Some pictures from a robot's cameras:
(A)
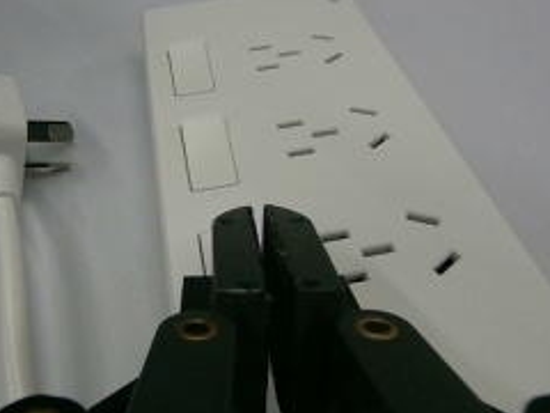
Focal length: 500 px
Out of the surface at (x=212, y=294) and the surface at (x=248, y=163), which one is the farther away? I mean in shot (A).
The surface at (x=248, y=163).
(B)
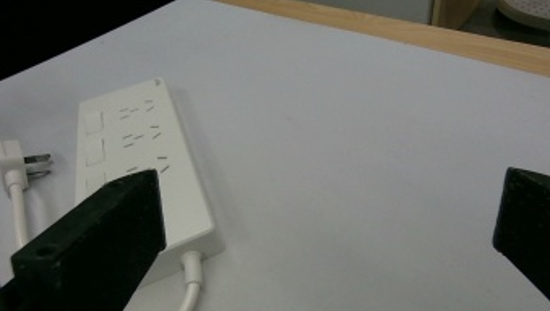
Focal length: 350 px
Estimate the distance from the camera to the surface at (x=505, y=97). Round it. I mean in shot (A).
8 inches.
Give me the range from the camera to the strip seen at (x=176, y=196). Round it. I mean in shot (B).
9 inches.
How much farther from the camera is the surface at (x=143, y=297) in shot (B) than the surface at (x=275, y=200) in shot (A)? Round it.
3 inches.
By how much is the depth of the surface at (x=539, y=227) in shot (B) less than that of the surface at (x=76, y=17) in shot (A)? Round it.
7 inches.
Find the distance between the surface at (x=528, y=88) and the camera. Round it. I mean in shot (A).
8 inches.
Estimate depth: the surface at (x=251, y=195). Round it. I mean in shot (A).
5 inches.
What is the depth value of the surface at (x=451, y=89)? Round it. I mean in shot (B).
12 inches.
